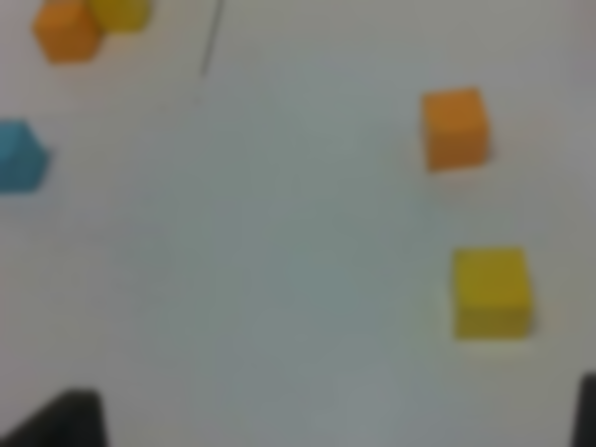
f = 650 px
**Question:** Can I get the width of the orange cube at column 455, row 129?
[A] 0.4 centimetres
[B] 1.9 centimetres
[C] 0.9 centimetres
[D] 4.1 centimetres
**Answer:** D

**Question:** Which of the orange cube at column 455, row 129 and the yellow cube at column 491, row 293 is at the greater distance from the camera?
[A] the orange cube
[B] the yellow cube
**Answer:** A

